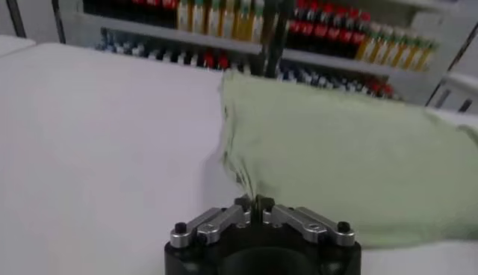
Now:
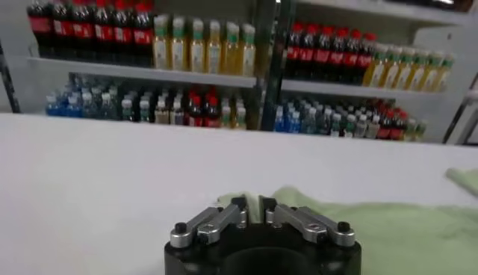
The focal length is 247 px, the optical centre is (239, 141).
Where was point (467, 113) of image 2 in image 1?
[439, 91]
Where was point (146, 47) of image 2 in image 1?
[172, 11]
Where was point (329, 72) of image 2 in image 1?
[326, 47]
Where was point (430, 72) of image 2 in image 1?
[416, 53]
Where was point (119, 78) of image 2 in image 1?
[145, 36]
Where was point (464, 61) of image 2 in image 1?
[447, 45]
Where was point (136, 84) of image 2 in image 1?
[159, 44]
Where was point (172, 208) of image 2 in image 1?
[200, 102]
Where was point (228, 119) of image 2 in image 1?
hidden
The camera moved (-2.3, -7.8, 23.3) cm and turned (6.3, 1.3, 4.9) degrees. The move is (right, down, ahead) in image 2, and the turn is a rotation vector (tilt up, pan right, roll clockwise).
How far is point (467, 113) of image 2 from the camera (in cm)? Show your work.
Same point in image 1: (439, 91)
Lens distortion: small
Corrected for the turn = (439, 91) rotated by (-6.3, -1.3, -4.9) degrees = (423, 103)
Disparity in x = 423 − 467 = -44 px
Pixels from centre = 423 − 239 = 184 px
Depth = (focal length × move right − pixels from centre × move ahead) ÷ disparity = (247 × (-2.3) − 184 × 23.3) ÷ (-44) = (-568.1 − 4287.2) ÷ (-44) = -4855.3 ÷ (-44) = 110.3 cm
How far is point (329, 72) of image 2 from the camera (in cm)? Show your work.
Same point in image 1: (326, 47)
Lens distortion: small
Corrected for the turn = (326, 47) rotated by (-6.3, -1.3, -4.9) degrees = (310, 71)
Disparity in x = 310 − 329 = -19 px
Pixels from centre = 310 − 239 = 71 px
Depth = (focal length × move right − pixels from centre × move ahead) ÷ disparity = (247 × (-2.3) − 71 × 23.3) ÷ (-19) = (-568.1 − 1654.3) ÷ (-19) = -2222.4 ÷ (-19) = 117.0 cm
